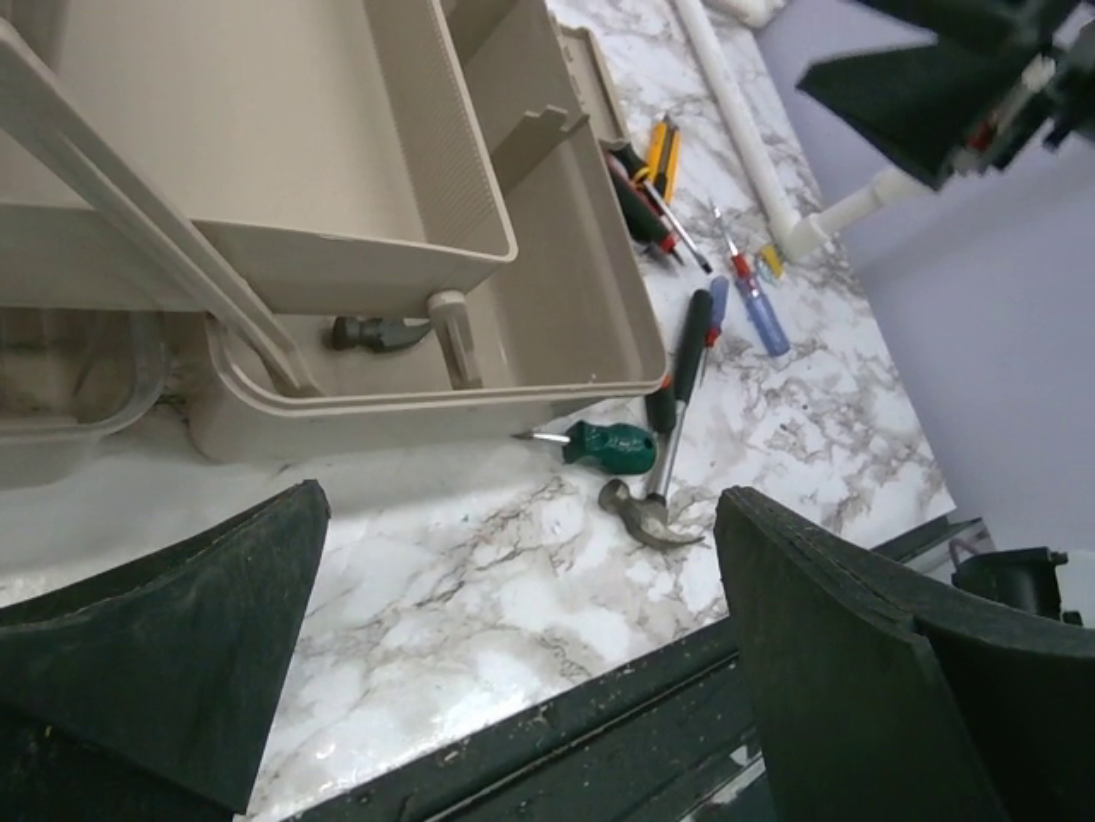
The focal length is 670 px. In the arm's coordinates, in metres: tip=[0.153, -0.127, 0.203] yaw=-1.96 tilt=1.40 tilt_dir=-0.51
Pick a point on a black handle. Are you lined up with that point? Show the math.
Black handle: pixel (693, 334)
Spot straight below the gripper: (268, 632)
Error right in the picture ≈ 0.279 m
Error up in the picture ≈ 0.261 m
Picture right, in the arm's axes = (cos(yaw), sin(yaw)) = (cos(-1.96), sin(-1.96)) = (-0.379, -0.925)
Picture up, in the arm's axes = (-sin(yaw), cos(yaw)) = (0.925, -0.379)
Move = error right · picture right + error up · picture up = 0.279 · (-0.379, -0.925) + 0.261 · (0.925, -0.379) = (0.136, -0.357) m
New position = tip + move = (0.153, -0.127) + (0.136, -0.357) = (0.289, -0.484) m
Distance to move = √(0.136² + (-0.357)²) = 0.382 m
Lined up (within 0.02 m)? 0.382 ≥ 0.02, so no
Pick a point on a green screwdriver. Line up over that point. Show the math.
Green screwdriver: pixel (621, 449)
Spot straight below the gripper: (268, 632)
Error right in the picture ≈ 0.183 m
Error up in the picture ≈ 0.127 m
Picture right, in the arm's axes = (cos(yaw), sin(yaw)) = (cos(-1.96), sin(-1.96)) = (-0.379, -0.925)
Picture up, in the arm's axes = (-sin(yaw), cos(yaw)) = (0.925, -0.379)
Move = error right · picture right + error up · picture up = 0.183 · (-0.379, -0.925) + 0.127 · (0.925, -0.379) = (0.048, -0.217) m
New position = tip + move = (0.153, -0.127) + (0.048, -0.217) = (0.201, -0.344) m
Distance to move = √(0.048² + (-0.217)²) = 0.222 m
Lined up to begin with (within 0.02 m)? 0.222 ≥ 0.02, so no
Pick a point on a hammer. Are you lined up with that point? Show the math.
Hammer: pixel (644, 518)
Spot straight below the gripper: (268, 632)
Error right in the picture ≈ 0.212 m
Error up in the picture ≈ 0.092 m
Picture right, in the arm's axes = (cos(yaw), sin(yaw)) = (cos(-1.96), sin(-1.96)) = (-0.379, -0.925)
Picture up, in the arm's axes = (-sin(yaw), cos(yaw)) = (0.925, -0.379)
Move = error right · picture right + error up · picture up = 0.212 · (-0.379, -0.925) + 0.092 · (0.925, -0.379) = (0.005, -0.231) m
New position = tip + move = (0.153, -0.127) + (0.005, -0.231) = (0.158, -0.358) m
Distance to move = √(0.005² + (-0.231)²) = 0.231 m
Lined up (within 0.02 m)? 0.231 ≥ 0.02, so no
